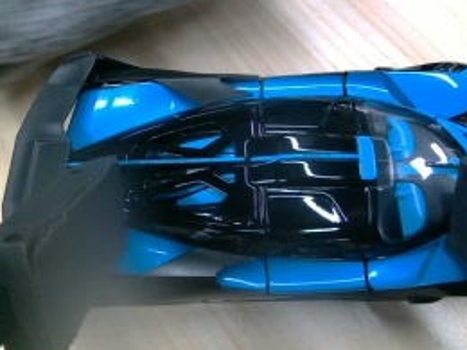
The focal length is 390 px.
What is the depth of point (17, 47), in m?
0.116
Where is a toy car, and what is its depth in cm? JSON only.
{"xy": [290, 171], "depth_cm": 9.4}
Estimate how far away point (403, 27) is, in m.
0.152
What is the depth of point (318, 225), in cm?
9.3
